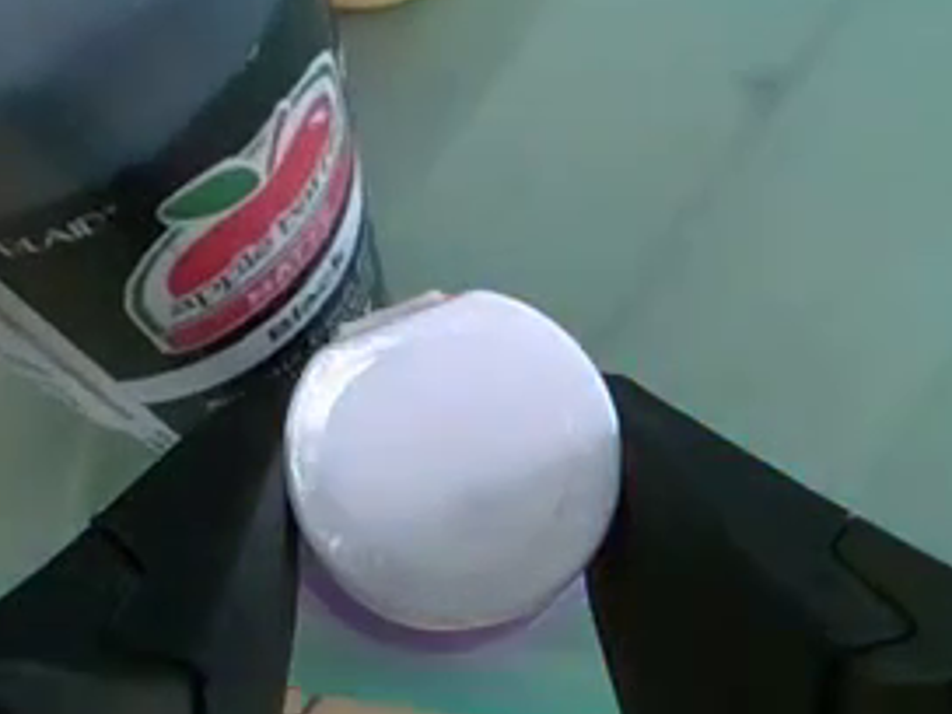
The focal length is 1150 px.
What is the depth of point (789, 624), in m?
0.064
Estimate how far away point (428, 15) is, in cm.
22.0
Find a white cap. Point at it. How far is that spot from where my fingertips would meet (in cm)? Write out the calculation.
Where the fingertips would meet: at (460, 443), depth ≈ 10.9 cm
White cap: at (453, 432), depth ≈ 9.3 cm
Ahead = object depth - fingertip depth = 9.3 - 10.9 = -1.6 cm
Right of the fingertips ≈ -0.2 cm
Down from the fingertips ≈ -0.4 cm
Distance = sqrt(ahead^2 + right^2 + down^2) = sqrt((-1.6)^2 + (-0.2)^2 + (-0.4)^2) = 1.7 cm
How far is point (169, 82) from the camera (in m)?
0.076
